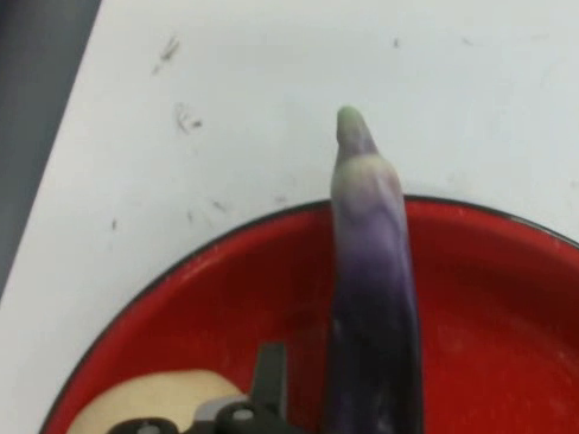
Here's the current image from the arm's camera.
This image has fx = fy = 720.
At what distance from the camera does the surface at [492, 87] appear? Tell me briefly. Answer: The surface at [492, 87] appears at a camera distance of 30.0cm.
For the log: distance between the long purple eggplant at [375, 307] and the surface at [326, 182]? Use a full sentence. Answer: A string stretched from the long purple eggplant at [375, 307] to the surface at [326, 182] would measure 9.5cm.
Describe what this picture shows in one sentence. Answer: A long purple eggplant and a rounded pale object are in or over a red bowl with a dark rim on a scuffed white surface, with part of a dark gripper at the bottom edge.
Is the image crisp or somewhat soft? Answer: The image is somewhat soft and blurry.
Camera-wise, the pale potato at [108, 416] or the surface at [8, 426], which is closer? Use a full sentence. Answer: Between the pale potato at [108, 416] and the surface at [8, 426], the one that comes first in depth is the pale potato at [108, 416].
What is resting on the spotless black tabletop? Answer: The surface is white and scuffed, not spotless black; a bowl rests on it.
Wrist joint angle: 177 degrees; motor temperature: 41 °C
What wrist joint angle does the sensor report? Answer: The wrist joint angle is reported as 177 degrees.
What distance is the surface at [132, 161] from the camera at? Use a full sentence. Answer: The distance between the lens and the surface at [132, 161] is 31.5cm.
